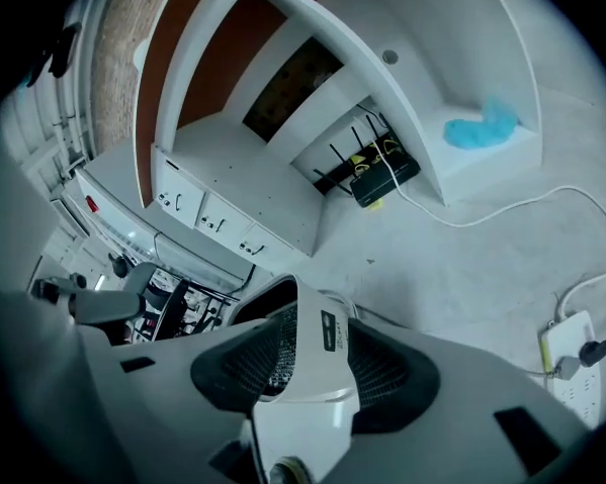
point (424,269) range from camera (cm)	27
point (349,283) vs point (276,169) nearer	point (349,283)
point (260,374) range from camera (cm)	8
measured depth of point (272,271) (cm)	81
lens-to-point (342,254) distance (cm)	51
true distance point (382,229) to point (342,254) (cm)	16
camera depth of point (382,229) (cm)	43
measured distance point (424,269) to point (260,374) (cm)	35
